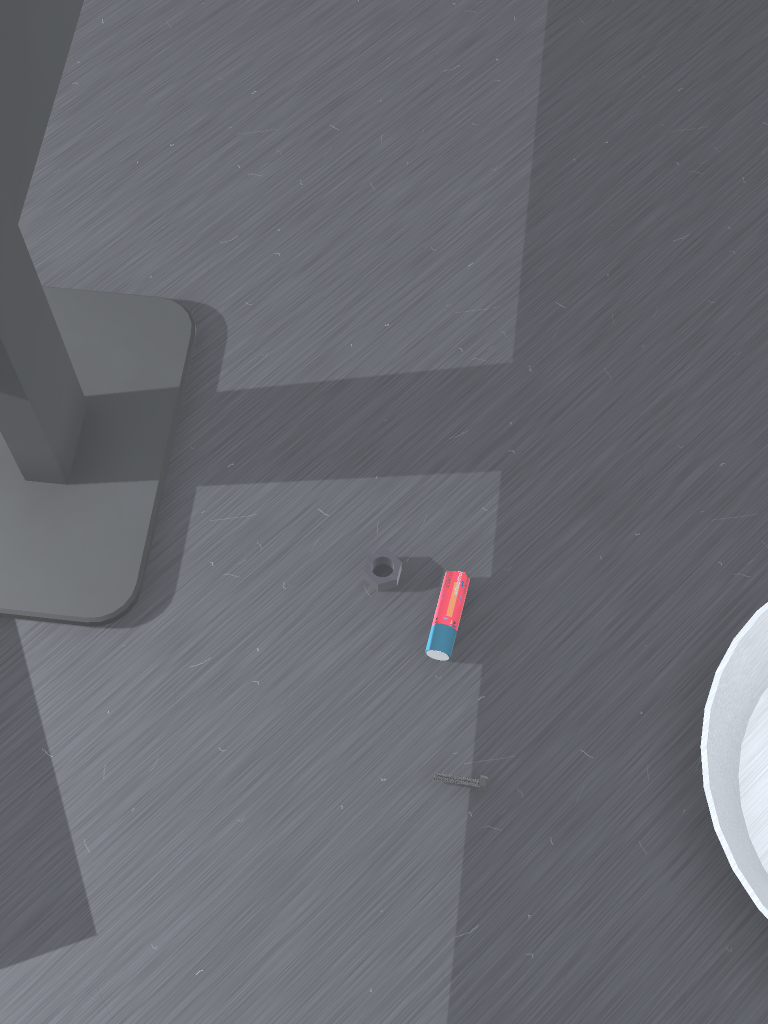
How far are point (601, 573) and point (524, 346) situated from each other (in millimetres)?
158

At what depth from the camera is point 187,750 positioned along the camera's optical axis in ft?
2.551

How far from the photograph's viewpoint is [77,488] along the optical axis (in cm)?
83.9

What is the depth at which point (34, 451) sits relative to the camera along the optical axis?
808 millimetres

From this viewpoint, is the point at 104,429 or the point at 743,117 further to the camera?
the point at 743,117

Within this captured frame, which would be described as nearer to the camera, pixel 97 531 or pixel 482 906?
pixel 482 906

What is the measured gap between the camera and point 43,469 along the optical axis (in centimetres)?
82.6

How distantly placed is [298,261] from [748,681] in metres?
0.384

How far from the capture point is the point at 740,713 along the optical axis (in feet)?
2.513

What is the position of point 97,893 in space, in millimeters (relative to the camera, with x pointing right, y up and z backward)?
(-147, -196, -744)

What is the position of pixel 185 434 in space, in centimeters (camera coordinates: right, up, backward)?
(-11.9, 4.6, -86.6)

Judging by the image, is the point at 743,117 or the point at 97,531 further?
the point at 743,117

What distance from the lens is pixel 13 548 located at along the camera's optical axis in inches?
32.38

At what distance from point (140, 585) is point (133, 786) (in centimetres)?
11.4

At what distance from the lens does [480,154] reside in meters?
0.958

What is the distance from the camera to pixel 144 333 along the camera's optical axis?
88.7cm

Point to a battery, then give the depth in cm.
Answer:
[447, 615], 79.5 cm

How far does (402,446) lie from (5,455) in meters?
0.234
